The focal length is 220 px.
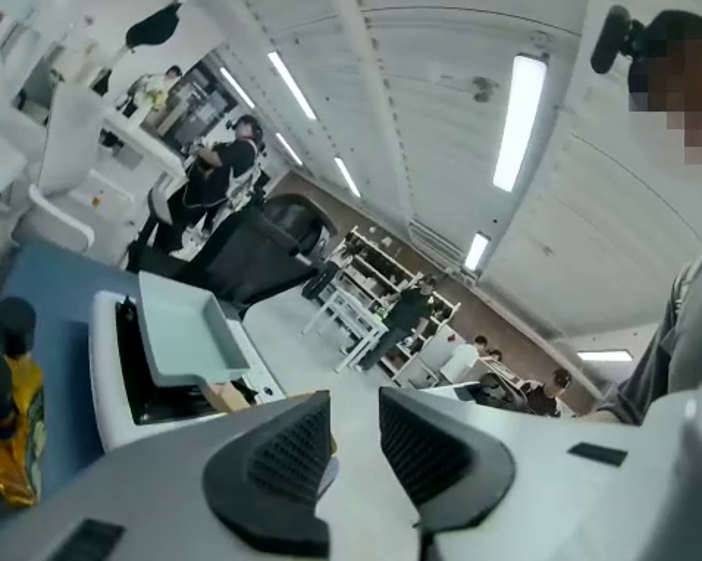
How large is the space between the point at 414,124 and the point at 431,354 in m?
3.59

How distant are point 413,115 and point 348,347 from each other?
3.34 meters

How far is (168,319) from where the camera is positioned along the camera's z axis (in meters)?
0.33

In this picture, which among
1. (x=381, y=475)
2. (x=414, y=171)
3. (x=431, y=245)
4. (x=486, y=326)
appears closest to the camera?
(x=381, y=475)

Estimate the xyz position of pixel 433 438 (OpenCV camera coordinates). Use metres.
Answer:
(0.028, 0.054, 0.065)

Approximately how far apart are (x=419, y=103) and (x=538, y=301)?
3496mm

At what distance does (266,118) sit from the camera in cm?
408.1

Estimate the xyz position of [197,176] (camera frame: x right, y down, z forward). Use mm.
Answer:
(-1138, -766, 1361)

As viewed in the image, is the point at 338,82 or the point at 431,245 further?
the point at 431,245

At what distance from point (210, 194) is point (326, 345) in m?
2.44

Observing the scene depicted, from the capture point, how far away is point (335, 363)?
287.4cm

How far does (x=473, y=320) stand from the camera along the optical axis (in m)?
3.77

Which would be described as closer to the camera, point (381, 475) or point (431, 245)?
point (381, 475)

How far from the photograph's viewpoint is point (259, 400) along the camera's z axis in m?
0.36

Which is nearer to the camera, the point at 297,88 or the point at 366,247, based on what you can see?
the point at 297,88

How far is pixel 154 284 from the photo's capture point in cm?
31.1

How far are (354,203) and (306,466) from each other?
16.239 ft

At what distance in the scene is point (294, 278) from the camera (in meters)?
0.91

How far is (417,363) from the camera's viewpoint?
3656 millimetres

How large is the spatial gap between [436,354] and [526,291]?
6.204 feet

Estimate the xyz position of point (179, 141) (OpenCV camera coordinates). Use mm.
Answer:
(-4016, -3253, 3916)

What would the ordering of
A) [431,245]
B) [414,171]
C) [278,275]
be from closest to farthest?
[278,275]
[414,171]
[431,245]

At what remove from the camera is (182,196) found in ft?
4.45
